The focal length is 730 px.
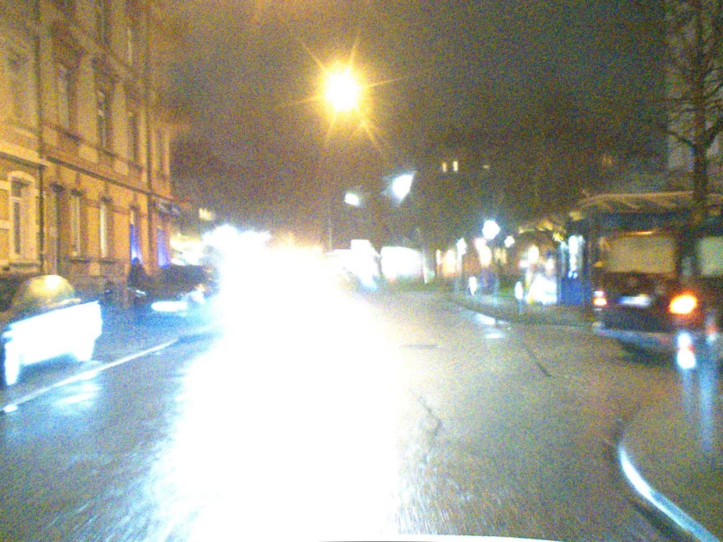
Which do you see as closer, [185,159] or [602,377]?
[602,377]

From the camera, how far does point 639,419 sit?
6.92 metres

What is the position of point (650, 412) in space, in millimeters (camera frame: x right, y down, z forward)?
(2776, 1296, 6978)

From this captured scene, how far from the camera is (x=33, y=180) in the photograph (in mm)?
20388

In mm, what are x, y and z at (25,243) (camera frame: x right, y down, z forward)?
(-9301, -728, 20365)

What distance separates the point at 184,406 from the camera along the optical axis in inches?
317

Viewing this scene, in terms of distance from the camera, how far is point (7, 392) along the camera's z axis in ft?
30.9

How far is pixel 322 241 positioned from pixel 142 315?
1086 inches

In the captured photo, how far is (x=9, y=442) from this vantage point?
6.79m

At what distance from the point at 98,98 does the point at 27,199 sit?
6473mm

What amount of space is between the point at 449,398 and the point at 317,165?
4382 centimetres

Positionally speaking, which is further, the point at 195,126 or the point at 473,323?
the point at 195,126

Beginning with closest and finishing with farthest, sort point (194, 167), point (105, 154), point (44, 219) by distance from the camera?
point (44, 219)
point (105, 154)
point (194, 167)

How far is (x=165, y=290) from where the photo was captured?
19.6 metres

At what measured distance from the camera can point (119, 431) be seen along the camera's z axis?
6.89 m

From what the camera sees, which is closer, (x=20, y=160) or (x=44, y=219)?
(x=20, y=160)

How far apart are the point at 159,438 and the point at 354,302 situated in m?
40.1

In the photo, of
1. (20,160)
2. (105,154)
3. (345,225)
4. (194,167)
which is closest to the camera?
(20,160)

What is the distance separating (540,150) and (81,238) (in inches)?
692

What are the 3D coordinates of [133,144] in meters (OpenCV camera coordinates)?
(-9.30, -4.94, 29.96)

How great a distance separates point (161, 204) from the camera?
31778 millimetres

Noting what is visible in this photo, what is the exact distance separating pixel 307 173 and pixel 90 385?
42094 mm

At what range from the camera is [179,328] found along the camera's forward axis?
64.1ft
